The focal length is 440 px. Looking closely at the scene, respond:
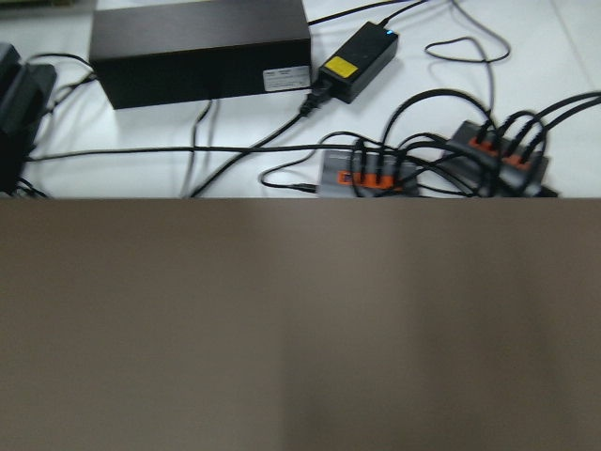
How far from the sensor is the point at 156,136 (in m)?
0.48

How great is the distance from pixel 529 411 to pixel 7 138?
20.32 inches

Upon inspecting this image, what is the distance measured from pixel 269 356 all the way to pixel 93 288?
13.8 centimetres

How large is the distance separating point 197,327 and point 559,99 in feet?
1.57

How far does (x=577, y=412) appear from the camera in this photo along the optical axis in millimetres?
267

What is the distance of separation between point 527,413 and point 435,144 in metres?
0.21

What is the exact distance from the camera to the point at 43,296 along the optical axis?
31.3cm

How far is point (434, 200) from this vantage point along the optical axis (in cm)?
34.8

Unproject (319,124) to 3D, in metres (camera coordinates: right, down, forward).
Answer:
(0.021, -0.115, 0.483)

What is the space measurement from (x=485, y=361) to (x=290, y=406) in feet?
0.42

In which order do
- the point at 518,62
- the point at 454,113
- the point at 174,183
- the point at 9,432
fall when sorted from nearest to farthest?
the point at 9,432
the point at 174,183
the point at 454,113
the point at 518,62

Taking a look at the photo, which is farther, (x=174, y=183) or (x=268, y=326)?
(x=174, y=183)

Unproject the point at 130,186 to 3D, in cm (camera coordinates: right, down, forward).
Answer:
(-17.4, -4.2, 44.5)

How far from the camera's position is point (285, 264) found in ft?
1.06

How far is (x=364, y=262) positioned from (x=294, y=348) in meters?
0.08

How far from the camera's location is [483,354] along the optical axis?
28.7 centimetres

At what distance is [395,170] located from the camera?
0.40 meters

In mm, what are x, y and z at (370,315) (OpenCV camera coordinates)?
(48, 60, 302)

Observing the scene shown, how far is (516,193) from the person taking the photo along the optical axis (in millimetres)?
384

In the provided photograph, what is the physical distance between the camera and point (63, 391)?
0.28 metres

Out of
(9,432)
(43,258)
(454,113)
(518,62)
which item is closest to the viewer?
(9,432)

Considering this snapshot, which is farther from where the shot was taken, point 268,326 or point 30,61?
point 30,61

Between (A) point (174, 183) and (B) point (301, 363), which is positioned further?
(A) point (174, 183)
